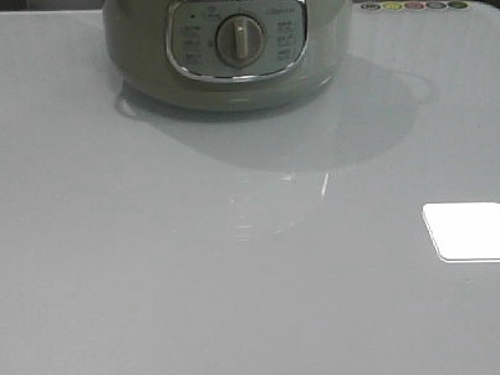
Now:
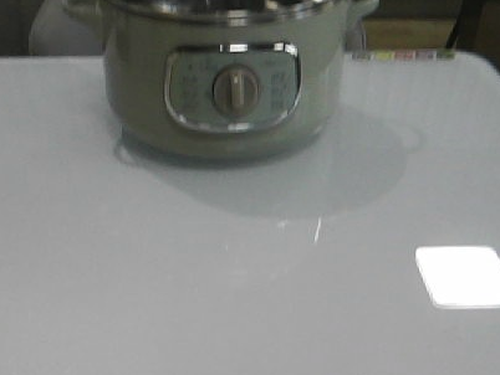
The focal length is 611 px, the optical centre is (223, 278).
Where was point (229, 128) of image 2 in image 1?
[233, 79]
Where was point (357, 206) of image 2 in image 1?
[364, 160]
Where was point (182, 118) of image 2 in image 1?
[184, 69]
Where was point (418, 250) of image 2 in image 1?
[426, 205]
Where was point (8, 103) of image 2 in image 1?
[6, 56]
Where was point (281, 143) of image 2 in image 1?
[287, 95]
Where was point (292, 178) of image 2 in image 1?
[298, 131]
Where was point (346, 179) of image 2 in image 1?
[353, 132]
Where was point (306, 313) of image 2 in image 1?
[312, 267]
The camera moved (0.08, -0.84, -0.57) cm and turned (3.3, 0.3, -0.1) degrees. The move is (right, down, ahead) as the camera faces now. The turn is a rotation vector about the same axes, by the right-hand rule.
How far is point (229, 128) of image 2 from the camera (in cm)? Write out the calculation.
In image 1: (233, 79)
Lens distortion: small
With the camera's turn undone = (233, 79) rotated by (-3.3, -0.3, 0.1) degrees = (230, 117)
Disparity in y = 117 - 128 = -11 px
Pixels from centre = 117 - 278 = -161 px
Depth = (focal length * move down - pixels from centre * move ahead) / disparity = (611 * (-0.84) - (-161) * (-0.57)) / (-11) = (-513.24 - 91.77) / (-11) = -605.01 / (-11) = 55.0 cm
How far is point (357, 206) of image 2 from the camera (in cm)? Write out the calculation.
In image 1: (364, 160)
Lens distortion: small
With the camera's turn undone = (364, 160) rotated by (-3.3, -0.3, 0.1) degrees = (360, 196)
Disparity in y = 196 - 206 = -10 px
Pixels from centre = 196 - 278 = -82 px
Depth = (focal length * move down - pixels from centre * move ahead) / disparity = (611 * (-0.84) - (-82) * (-0.57)) / (-10) = (-513.24 - 46.74) / (-10) = -559.98 / (-10) = 56.0 cm
